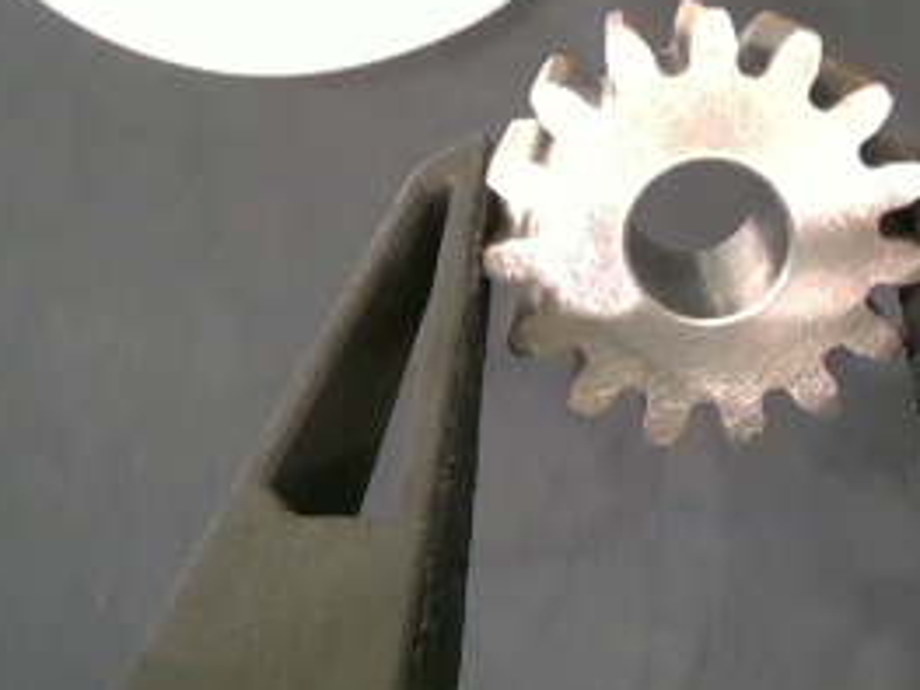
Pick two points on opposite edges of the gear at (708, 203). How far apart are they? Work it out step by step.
Physical size: about 3.7 cm
Edges: (708, 8), (708, 401)
Apparent size = 401 - 8 = 393 px
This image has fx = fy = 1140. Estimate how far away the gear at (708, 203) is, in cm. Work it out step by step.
Distance = focal length * physical size / apparent size = 1140 * 3.7 / 393 = 10.7 cm
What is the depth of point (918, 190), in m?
0.104
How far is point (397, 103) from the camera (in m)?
0.212
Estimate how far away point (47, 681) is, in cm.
21.4
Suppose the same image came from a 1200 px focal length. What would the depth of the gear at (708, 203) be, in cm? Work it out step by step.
Distance = focal length * physical size / apparent size = 1200 * 3.7 / 393 = 11.3 cm
